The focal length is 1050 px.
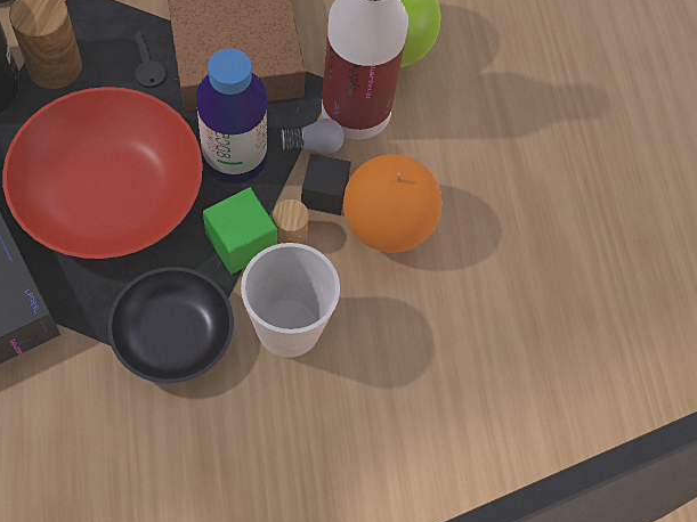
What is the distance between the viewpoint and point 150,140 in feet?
2.721

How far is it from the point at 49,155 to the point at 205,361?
0.699ft

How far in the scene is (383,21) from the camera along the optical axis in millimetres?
736

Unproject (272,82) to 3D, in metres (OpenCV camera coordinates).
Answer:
(-0.062, -0.144, 0.841)

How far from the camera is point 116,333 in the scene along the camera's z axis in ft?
2.470

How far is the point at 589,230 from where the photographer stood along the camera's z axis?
0.836m

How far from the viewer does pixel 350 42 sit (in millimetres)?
747

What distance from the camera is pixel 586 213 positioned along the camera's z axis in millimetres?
842

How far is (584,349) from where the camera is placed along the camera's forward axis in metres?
0.792

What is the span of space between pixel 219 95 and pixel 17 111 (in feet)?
0.676

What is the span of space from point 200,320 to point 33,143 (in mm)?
194

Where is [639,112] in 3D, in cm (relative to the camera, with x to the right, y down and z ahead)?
(24.5, -12.5, 88.7)

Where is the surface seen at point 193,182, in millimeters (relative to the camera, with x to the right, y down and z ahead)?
(-118, -60, 795)

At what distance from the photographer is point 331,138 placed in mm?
824

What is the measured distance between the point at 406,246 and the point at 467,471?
169mm

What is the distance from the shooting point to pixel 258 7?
86.0 cm
